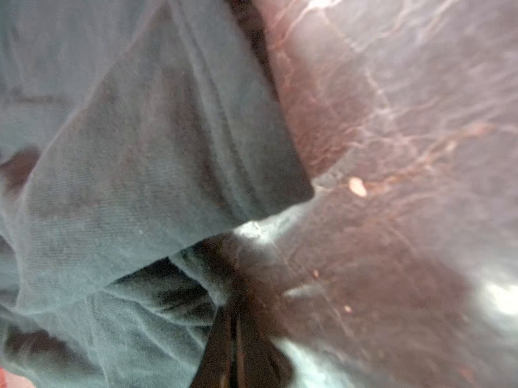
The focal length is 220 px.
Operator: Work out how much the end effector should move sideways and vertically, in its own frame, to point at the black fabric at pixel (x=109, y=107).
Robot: Aligning the claw with the black fabric at pixel (x=109, y=107) in the end effector's frame takes 4.6 centimetres to the left and 7.6 centimetres up.
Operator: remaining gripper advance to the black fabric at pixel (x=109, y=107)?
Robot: Ignoring sideways offset, the black fabric at pixel (x=109, y=107) is ahead of the fingertips along the approach axis by 2.8 centimetres.
